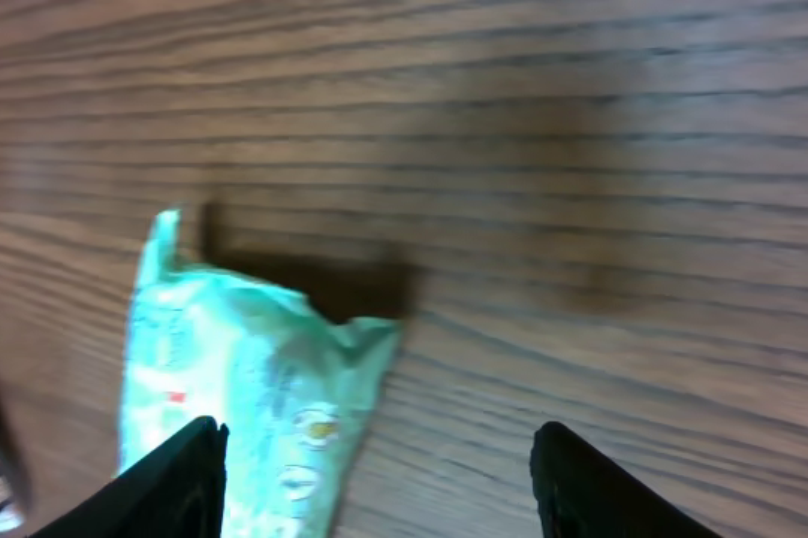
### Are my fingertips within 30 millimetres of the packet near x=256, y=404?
no

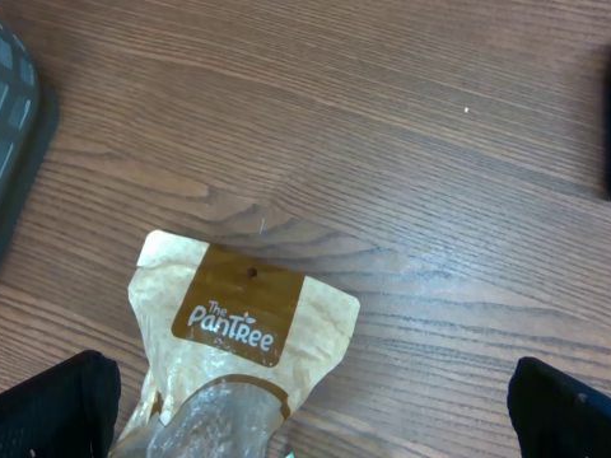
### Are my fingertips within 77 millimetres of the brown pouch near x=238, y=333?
no

